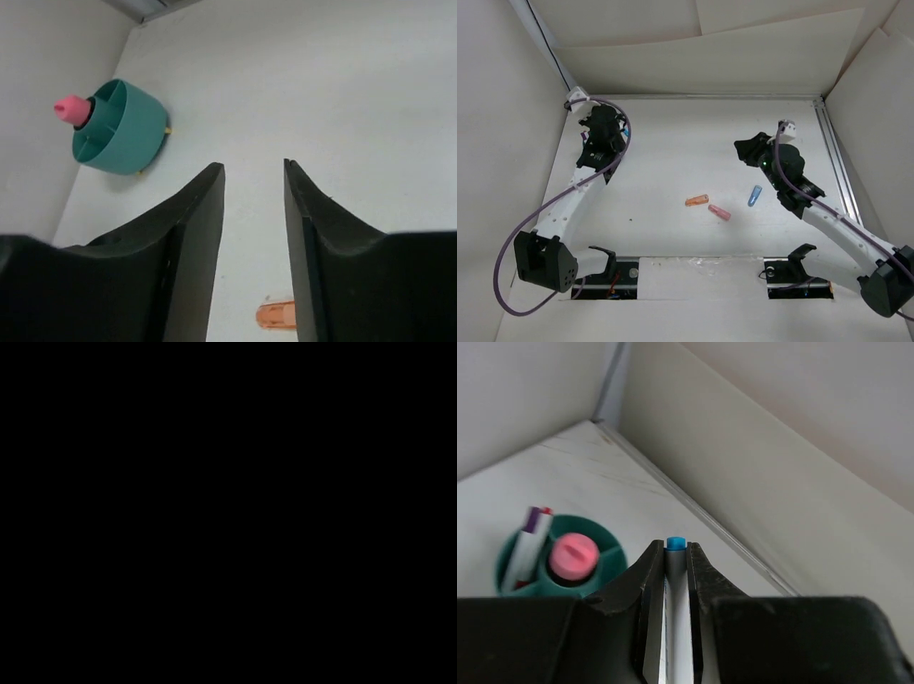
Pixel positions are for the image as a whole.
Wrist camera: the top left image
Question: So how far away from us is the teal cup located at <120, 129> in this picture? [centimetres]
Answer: 52.8 cm

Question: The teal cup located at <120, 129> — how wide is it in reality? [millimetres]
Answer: 113 mm

